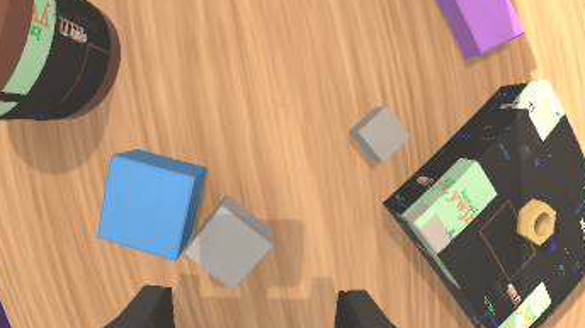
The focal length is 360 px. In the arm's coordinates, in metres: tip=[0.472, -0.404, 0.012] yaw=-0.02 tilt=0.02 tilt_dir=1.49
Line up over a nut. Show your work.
Nut: at (541, 225)
Spot straight below the gripper: (255, 252)
Error right in the image ≈ 0.147 m
Error up in the image ≈ 0.027 m
Image right, in the arm's axes = (cos(yaw), sin(yaw)) = (cos(-0.02), sin(-0.02)) = (1.000, -0.020)
Image up, in the arm's axes = (-sin(yaw), cos(yaw)) = (0.020, 1.000)
Move = error right · image right + error up · image up = 0.147 · (1.000, -0.020) + 0.027 · (0.020, 1.000) = (0.148, 0.024) m
Goal = tip + move = (0.472, -0.404) + (0.148, 0.024) = (0.620, -0.380) m
Length of the move = √(0.148² + 0.024²) = 0.150 m
Already lined up (within 0.02 m)? 0.150 ≥ 0.02, so no
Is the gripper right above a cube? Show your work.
Cube: at (230, 242)
Spot straight below the gripper: (255, 252)
Error right in the image ≈ -0.011 m
Error up in the image ≈ 0.016 m
Image right, in the arm's axes = (cos(yaw), sin(yaw)) = (cos(-0.02), sin(-0.02)) = (1.000, -0.020)
Image up, in the arm's axes = (-sin(yaw), cos(yaw)) = (0.020, 1.000)
Move = error right · image right + error up · image up = -0.011 · (1.000, -0.020) + 0.016 · (0.020, 1.000) = (-0.011, 0.016) m
Goal = tip + move = (0.472, -0.404) + (-0.011, 0.016) = (0.461, -0.388) m
Length of the move = √((-0.011)² + 0.016²) = 0.019 m
Lined up (within 0.02 m)? 0.019 < 0.02, so yes
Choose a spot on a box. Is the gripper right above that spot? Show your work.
Box: at (488, 203)
Spot straight below the gripper: (255, 252)
Error right in the image ≈ 0.110 m
Error up in the image ≈ 0.038 m
Image right, in the arm's axes = (cos(yaw), sin(yaw)) = (cos(-0.02), sin(-0.02)) = (1.000, -0.020)
Image up, in the arm's axes = (-sin(yaw), cos(yaw)) = (0.020, 1.000)
Move = error right · image right + error up · image up = 0.110 · (1.000, -0.020) + 0.038 · (0.020, 1.000) = (0.111, 0.036) m
Goal = tip + move = (0.472, -0.404) + (0.111, 0.036) = (0.583, -0.368) m
Length of the move = √(0.111² + 0.036²) = 0.117 m
Lined up (within 0.02 m)? 0.117 ≥ 0.02, so no
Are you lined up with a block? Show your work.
Block: at (150, 203)
Spot straight below the gripper: (255, 252)
Error right in the image ≈ -0.046 m
Error up in the image ≈ 0.035 m
Image right, in the arm's axes = (cos(yaw), sin(yaw)) = (cos(-0.02), sin(-0.02)) = (1.000, -0.020)
Image up, in the arm's axes = (-sin(yaw), cos(yaw)) = (0.020, 1.000)
Move = error right · image right + error up · image up = -0.046 · (1.000, -0.020) + 0.035 · (0.020, 1.000) = (-0.045, 0.036) m
Goal = tip + move = (0.472, -0.404) + (-0.045, 0.036) = (0.427, -0.368) m
Length of the move = √((-0.045)² + 0.036²) = 0.058 m
Lined up (within 0.02 m)? 0.058 ≥ 0.02, so no
